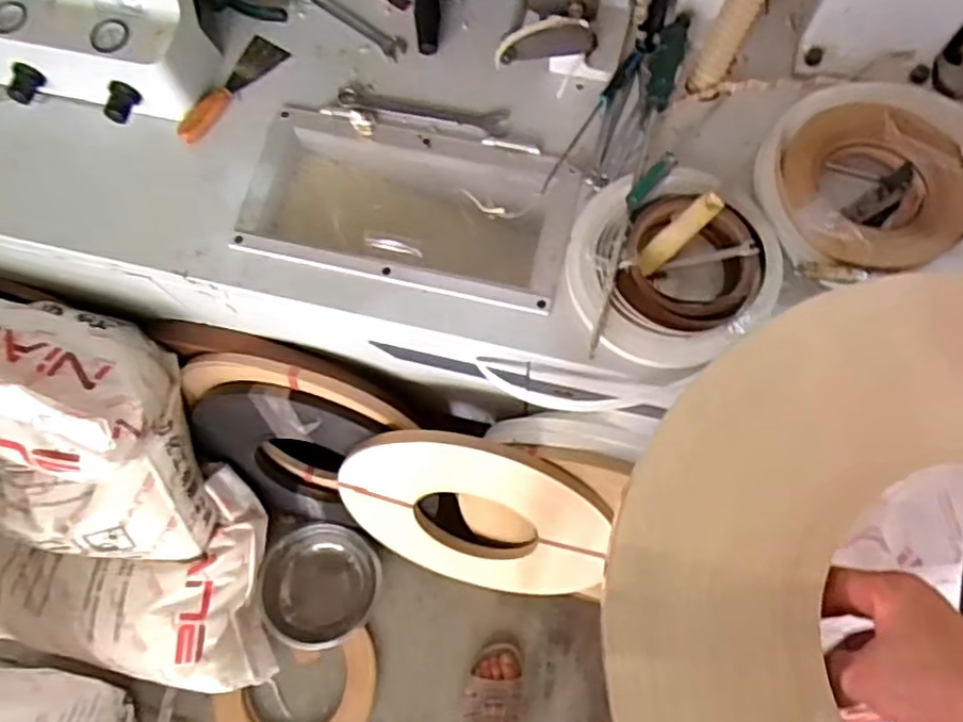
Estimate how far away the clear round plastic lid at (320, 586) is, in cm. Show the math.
Opposite edges: (321, 522), (321, 650)
Real span across the view: about 22.3 cm
Span in pixels = 650 - 522 = 128 px
Focal length: about 720 px
Distance = focal length * real span / span in pixels = 720 * 22.3 / 128 = 125.4 cm
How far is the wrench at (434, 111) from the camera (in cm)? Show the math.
Opposite edges: (337, 99), (503, 122)
Real span across the view: about 20.2 cm
Span in pixels = sqrt((503 - 337)^2 + (122 - 99)^2) = 168 px
Distance = focal length * real span / span in pixels = 720 * 20.2 / 168 = 86.6 cm
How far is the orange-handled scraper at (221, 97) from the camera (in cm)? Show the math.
Opposite edges: (178, 135), (275, 44)
Real span across the view: about 16.4 cm
Span in pixels = sqrt((275 - 178)^2 + (135 - 44)^2) = 133 px
Distance = focal length * real span / span in pixels = 720 * 16.4 / 133 = 88.8 cm
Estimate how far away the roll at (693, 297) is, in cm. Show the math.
Opposite edges: (563, 267), (783, 267)
Real span across the view: about 23.6 cm
Span in pixels = 783 - 563 = 220 px
Distance = focal length * real span / span in pixels = 720 * 23.6 / 220 = 77.2 cm
